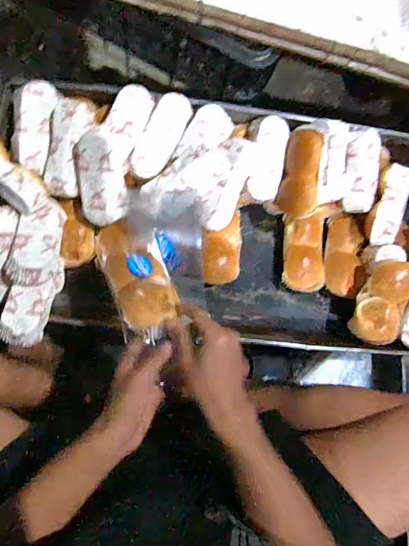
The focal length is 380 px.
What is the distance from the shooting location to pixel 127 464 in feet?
1.341

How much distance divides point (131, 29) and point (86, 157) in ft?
1.129

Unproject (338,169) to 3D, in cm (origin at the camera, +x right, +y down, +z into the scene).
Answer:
(22.0, -17.3, 63.0)

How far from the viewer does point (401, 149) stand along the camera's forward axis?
0.692m

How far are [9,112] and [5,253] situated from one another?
228 millimetres

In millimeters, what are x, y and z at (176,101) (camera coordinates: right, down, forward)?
(-46, -278, 598)

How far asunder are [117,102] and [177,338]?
384 mm

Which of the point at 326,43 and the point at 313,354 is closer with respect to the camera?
the point at 326,43

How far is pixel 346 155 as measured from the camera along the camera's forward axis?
630mm

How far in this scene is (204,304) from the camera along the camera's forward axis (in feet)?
2.178

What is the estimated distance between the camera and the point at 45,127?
568 millimetres

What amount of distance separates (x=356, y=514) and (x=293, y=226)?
0.411m

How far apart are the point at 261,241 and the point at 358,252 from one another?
0.168 meters

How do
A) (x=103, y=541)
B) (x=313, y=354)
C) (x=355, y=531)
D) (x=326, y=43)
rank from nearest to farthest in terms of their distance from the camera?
(x=103, y=541)
(x=355, y=531)
(x=326, y=43)
(x=313, y=354)

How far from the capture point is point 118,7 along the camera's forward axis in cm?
67.9

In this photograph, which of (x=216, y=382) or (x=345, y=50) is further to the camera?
(x=345, y=50)

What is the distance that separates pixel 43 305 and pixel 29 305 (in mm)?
19

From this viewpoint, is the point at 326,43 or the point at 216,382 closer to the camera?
the point at 216,382

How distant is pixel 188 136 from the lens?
0.605 metres

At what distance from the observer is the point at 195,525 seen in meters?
0.390

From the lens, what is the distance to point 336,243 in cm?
68.9

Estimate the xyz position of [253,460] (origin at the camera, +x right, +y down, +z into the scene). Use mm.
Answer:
(48, 184, 401)

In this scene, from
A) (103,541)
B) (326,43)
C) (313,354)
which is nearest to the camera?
(103,541)
